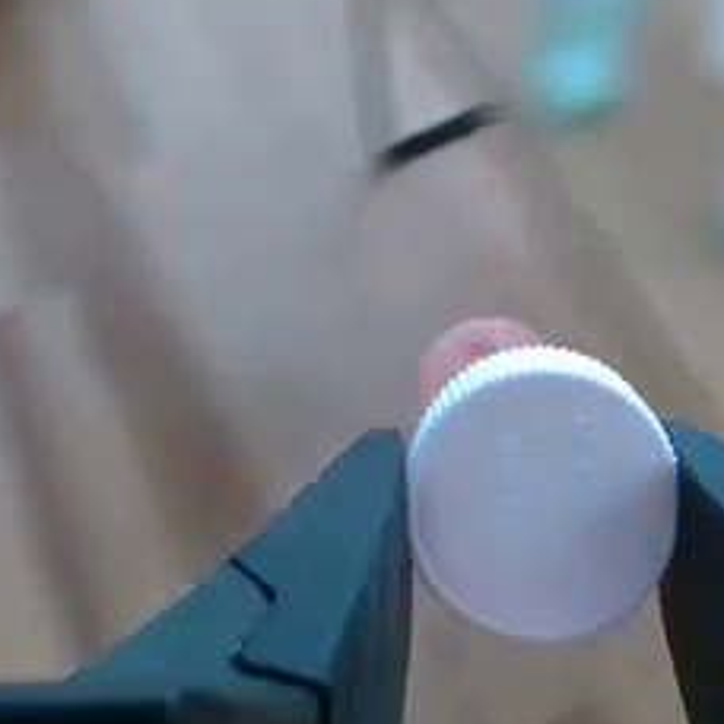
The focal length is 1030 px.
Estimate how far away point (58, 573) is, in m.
0.393
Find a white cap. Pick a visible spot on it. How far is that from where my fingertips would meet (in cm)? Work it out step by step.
Where the fingertips would meet: at (539, 469), depth ≈ 10.9 cm
White cap: at (541, 471), depth ≈ 9.5 cm
Forward = object depth − fingertip depth = 9.5 − 10.9 = -1.4 cm
Right of the fingertips ≈ -0.1 cm
Down from the fingertips ≈ -0.2 cm
Straight-line distance = √(forward² + right² + down²) = √((-1.4)² + (-0.1)² + (-0.2)²) = 1.4 cm
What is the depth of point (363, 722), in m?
0.072
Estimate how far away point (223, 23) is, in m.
0.517
